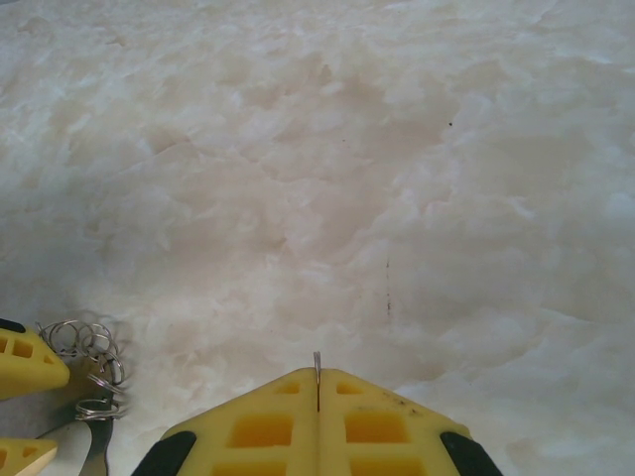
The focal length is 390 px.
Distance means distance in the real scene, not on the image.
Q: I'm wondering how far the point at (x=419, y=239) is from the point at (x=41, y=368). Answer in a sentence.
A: Taking depth into account, the point at (x=41, y=368) and the point at (x=419, y=239) are 22.7 centimetres apart.
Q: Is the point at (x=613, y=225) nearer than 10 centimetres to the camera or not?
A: no
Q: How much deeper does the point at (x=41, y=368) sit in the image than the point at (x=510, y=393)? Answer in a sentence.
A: Seen from the camera, the point at (x=41, y=368) lies further off than the point at (x=510, y=393) by about 3.2 centimetres.
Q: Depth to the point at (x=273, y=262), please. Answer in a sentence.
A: Seen from the camera, the point at (x=273, y=262) lies at a depth of 24.7 centimetres.
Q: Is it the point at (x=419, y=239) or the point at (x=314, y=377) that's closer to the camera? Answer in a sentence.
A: Comparing how far the point at (x=419, y=239) and the point at (x=314, y=377) are from the camera, the nearer is the point at (x=314, y=377).
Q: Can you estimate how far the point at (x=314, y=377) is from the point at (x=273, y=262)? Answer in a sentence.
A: The segment joining the point at (x=273, y=262) and the point at (x=314, y=377) has a length of 16.5 centimetres.
